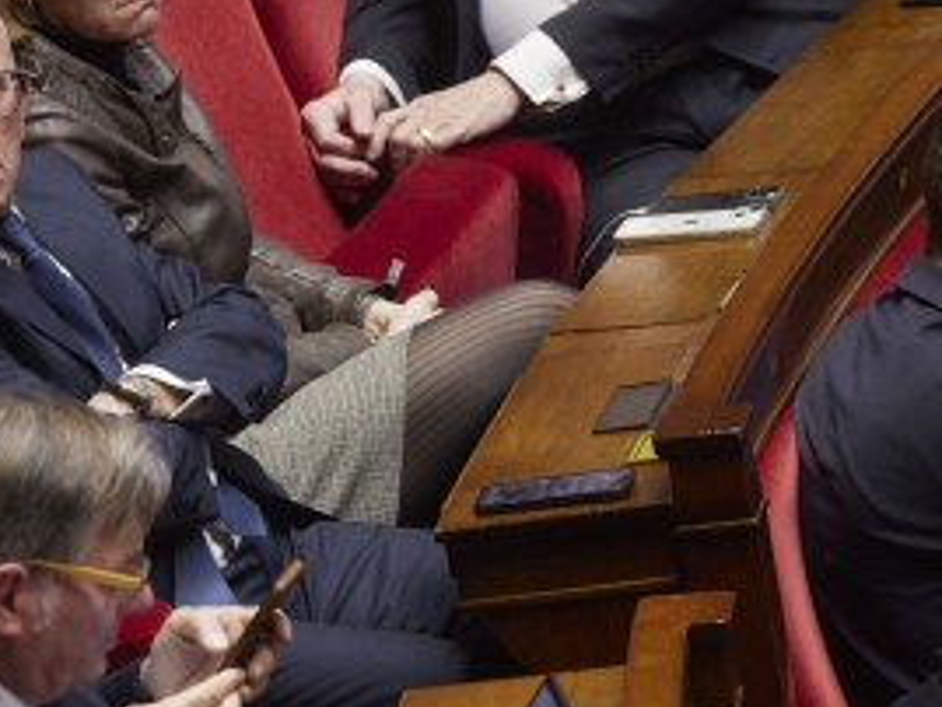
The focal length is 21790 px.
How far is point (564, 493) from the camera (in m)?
21.300
